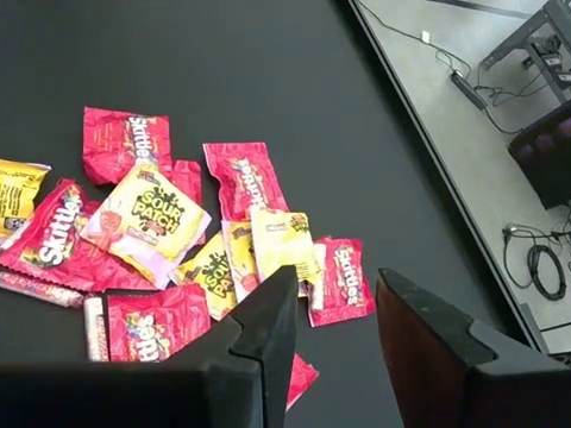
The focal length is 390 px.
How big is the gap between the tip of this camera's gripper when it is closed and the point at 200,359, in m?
0.057

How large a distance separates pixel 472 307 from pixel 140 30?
19.37 inches

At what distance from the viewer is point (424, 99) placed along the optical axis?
81.99 inches

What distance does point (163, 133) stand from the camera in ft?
1.223

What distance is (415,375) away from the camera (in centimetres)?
7.6

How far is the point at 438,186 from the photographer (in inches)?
20.10

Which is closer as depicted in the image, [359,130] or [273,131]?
[273,131]

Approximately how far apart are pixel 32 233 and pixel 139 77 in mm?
190

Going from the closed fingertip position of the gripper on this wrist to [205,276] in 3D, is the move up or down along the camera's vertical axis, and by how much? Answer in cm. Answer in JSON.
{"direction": "down", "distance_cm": 3.4}

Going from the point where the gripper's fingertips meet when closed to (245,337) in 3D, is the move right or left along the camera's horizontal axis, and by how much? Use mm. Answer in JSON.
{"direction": "left", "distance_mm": 23}

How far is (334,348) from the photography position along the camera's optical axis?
361 millimetres

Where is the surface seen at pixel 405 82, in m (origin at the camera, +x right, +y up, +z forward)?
(0.661, 0.726, 2.093)

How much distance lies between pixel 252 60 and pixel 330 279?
0.279m

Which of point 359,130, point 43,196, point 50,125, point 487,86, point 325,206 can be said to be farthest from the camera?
point 487,86

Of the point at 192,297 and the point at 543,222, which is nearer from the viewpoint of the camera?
the point at 192,297

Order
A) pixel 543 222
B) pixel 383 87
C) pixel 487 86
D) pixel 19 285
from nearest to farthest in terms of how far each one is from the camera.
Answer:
pixel 19 285 → pixel 383 87 → pixel 543 222 → pixel 487 86

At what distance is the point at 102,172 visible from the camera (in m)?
0.327

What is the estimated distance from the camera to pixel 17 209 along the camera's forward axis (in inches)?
11.37

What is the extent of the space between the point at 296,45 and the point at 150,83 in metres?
0.212

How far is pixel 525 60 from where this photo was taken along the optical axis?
281.5cm

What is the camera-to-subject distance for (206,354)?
6.1cm

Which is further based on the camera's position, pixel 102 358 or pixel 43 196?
pixel 43 196

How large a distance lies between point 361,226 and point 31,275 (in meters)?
0.307

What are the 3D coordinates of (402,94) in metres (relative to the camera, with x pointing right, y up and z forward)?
(0.168, 0.171, 0.542)

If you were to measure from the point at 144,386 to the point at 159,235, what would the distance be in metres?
0.295

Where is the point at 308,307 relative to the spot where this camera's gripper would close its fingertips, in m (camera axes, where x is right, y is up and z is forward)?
(0.006, -0.070, 0.256)

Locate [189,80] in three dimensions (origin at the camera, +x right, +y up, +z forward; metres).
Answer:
(-0.102, 0.143, 0.417)
